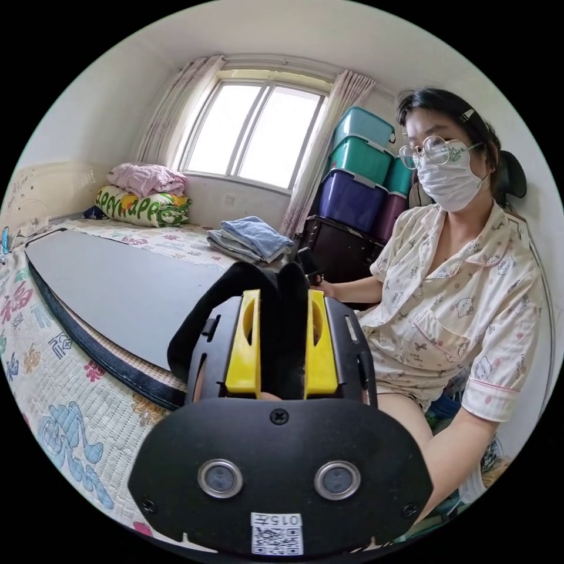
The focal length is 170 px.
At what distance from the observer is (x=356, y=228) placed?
97.0 cm

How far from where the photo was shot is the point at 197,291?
1.353ft

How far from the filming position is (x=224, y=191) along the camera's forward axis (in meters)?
1.38

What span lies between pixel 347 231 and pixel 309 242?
0.834 ft

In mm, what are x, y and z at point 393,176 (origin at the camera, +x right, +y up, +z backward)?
(744, 745, -809)

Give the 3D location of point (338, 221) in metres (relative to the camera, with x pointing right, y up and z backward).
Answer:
(0.351, 0.415, -0.962)

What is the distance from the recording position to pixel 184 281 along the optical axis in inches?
17.30

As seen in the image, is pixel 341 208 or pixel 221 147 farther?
pixel 221 147

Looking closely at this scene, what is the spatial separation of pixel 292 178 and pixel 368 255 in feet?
3.76

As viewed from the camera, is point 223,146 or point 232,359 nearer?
point 232,359

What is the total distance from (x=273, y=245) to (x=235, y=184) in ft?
3.29

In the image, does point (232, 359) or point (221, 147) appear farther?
point (221, 147)

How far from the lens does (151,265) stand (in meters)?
0.45

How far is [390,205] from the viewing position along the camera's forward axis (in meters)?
0.86

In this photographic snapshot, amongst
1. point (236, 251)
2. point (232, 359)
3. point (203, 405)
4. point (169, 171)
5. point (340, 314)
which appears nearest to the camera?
point (203, 405)

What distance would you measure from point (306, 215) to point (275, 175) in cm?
72.3

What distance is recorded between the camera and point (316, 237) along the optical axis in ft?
3.17

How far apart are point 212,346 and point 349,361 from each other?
0.220ft

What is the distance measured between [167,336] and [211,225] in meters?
1.55

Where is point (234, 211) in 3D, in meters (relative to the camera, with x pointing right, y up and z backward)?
(-0.470, 0.734, -1.467)

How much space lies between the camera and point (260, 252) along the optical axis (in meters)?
0.81

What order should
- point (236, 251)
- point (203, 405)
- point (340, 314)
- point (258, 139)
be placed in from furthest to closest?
point (258, 139)
point (236, 251)
point (340, 314)
point (203, 405)

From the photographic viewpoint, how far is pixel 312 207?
1.24 meters
